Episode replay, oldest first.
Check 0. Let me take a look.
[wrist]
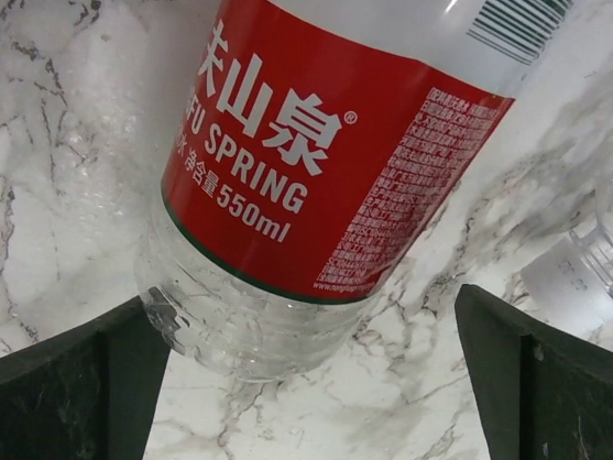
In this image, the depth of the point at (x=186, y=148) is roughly ten centimetres.
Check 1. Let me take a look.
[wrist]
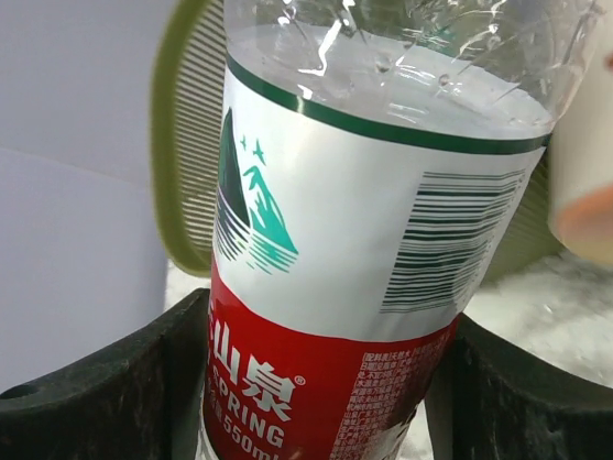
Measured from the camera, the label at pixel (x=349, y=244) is seven centimetres away.
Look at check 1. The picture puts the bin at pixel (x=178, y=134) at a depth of thirty-seven centimetres.
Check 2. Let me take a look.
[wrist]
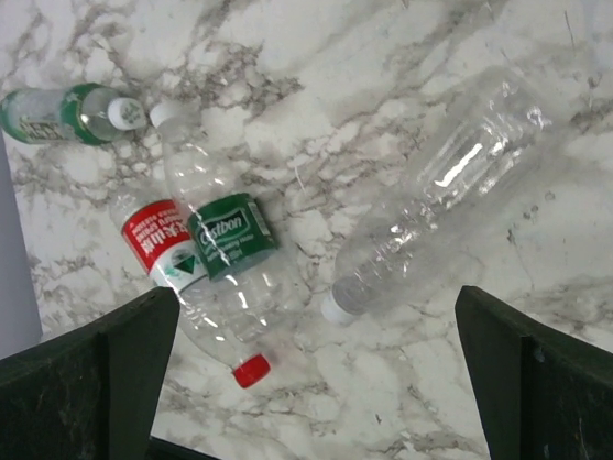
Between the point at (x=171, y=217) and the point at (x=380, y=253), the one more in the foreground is the point at (x=380, y=253).
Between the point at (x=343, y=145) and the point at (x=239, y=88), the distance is twelve centimetres.
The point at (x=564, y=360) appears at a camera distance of eight centimetres.
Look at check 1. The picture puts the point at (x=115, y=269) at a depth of eighty-eight centimetres.
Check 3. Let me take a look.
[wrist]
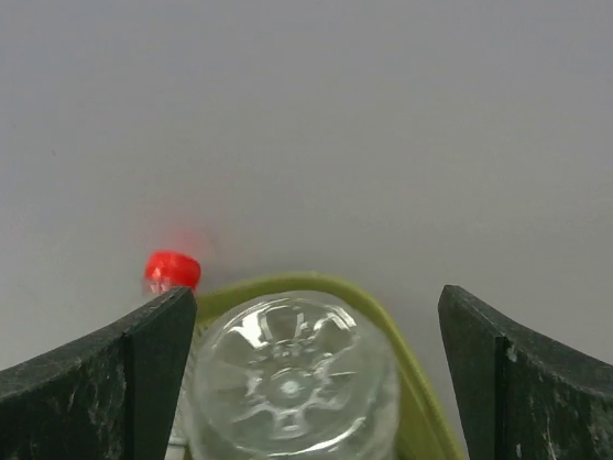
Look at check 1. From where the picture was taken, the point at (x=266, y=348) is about nine centimetres away.
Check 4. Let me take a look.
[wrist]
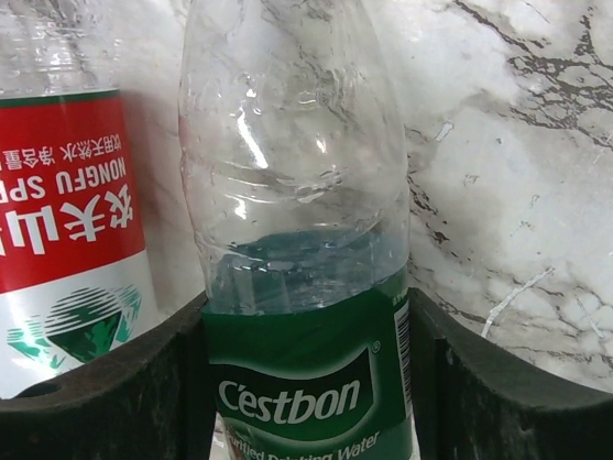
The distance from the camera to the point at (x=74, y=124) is thirteen centimetres.
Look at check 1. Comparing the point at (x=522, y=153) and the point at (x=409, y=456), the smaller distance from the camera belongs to the point at (x=522, y=153).
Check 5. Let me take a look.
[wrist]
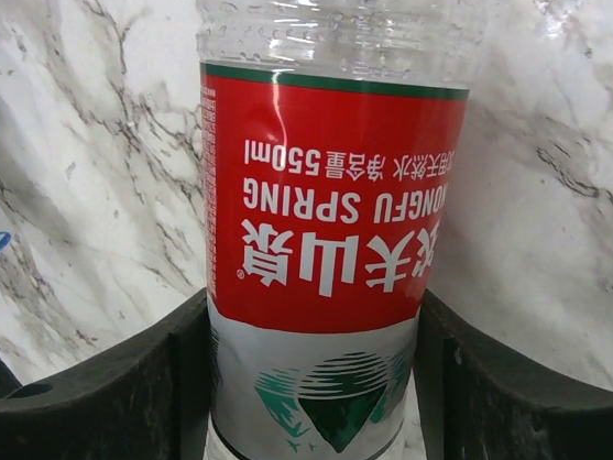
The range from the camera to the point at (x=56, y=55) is twenty centimetres.
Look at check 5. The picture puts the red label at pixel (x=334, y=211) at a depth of nine centimetres.
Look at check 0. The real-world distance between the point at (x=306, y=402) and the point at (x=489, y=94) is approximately nineteen centimetres.
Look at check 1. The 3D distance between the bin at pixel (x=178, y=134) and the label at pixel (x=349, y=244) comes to thirty-two centimetres.
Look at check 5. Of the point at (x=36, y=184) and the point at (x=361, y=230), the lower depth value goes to the point at (x=361, y=230).
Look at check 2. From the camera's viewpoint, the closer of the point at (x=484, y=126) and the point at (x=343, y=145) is the point at (x=484, y=126).
